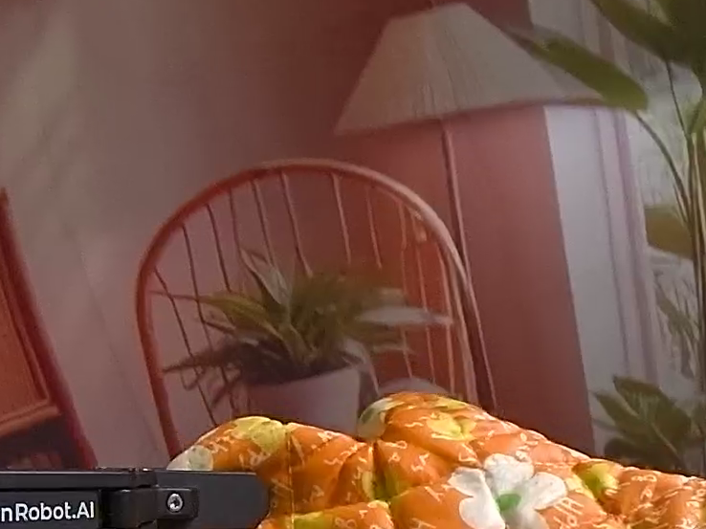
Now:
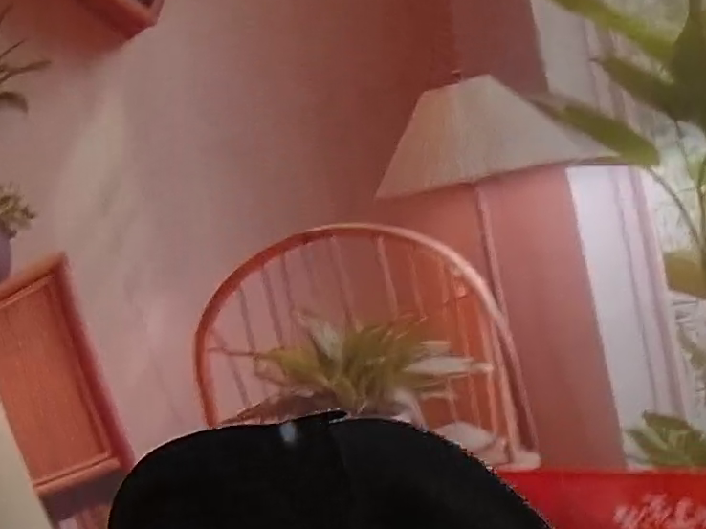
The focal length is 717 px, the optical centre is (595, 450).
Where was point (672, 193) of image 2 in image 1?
[659, 141]
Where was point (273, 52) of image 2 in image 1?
out of view
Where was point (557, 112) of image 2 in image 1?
[538, 47]
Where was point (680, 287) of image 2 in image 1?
[661, 244]
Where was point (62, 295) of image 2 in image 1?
[2, 233]
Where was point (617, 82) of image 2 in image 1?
[606, 18]
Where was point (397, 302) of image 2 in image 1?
[351, 247]
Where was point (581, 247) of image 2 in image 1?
[555, 194]
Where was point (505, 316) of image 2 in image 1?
[468, 265]
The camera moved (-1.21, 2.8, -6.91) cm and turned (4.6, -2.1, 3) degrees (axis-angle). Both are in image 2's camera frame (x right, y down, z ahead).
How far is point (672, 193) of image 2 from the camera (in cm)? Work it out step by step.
Match in image 1: (659, 141)
Lens distortion: too large to triangulate
Estimated depth ≈ 83.5 cm
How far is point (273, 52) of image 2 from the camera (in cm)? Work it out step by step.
Match in image 1: out of view, so can't triangulate
Estimated depth ≈ 69.5 cm
